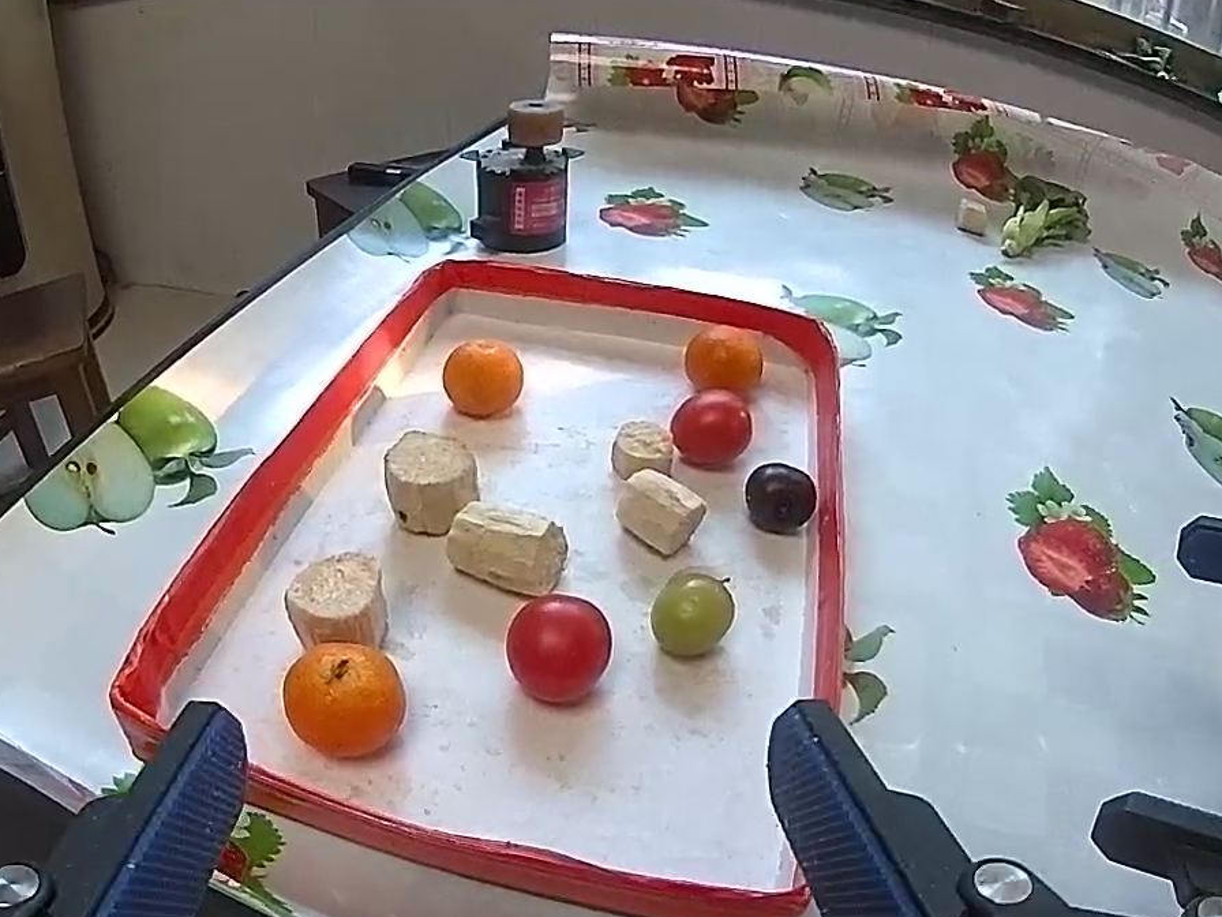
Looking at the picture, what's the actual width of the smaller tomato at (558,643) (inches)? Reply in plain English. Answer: Close to 1.2 inches.
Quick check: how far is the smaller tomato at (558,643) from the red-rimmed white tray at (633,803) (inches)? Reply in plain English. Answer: I get 2.1 inches.
